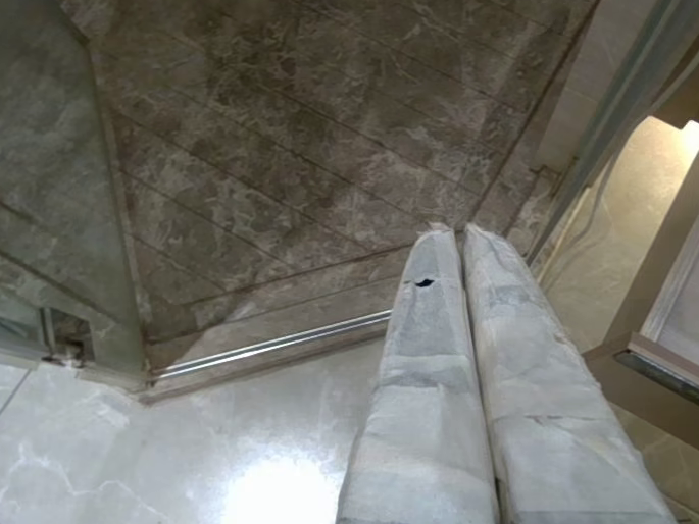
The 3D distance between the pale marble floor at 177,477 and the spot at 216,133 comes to 469 mm.
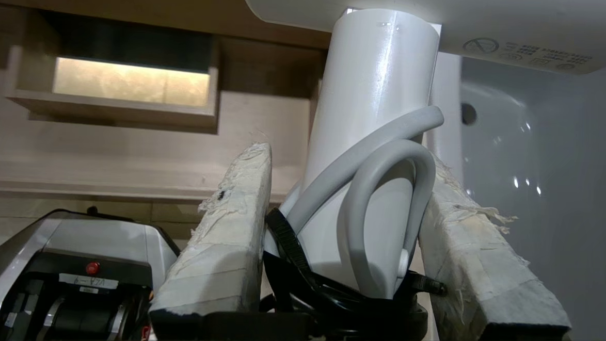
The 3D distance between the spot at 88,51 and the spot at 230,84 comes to 318 mm.
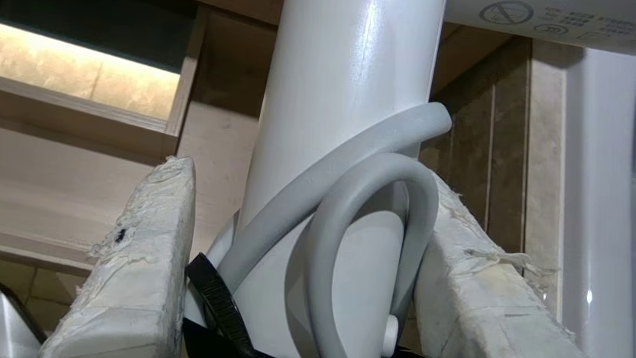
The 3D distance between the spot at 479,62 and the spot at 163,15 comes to 455 mm.
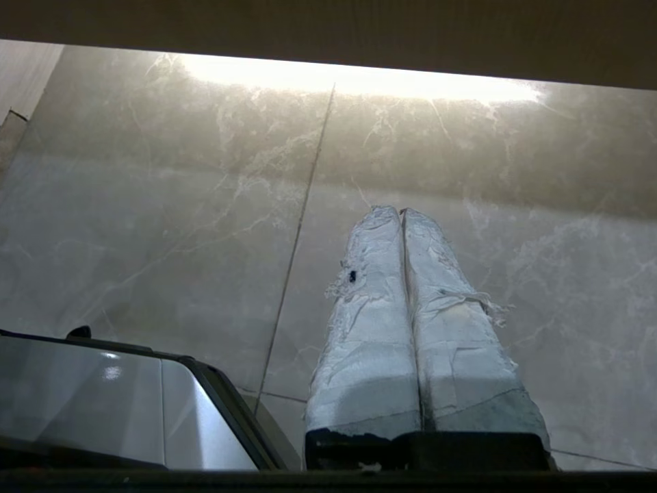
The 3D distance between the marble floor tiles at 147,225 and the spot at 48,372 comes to 300 mm.
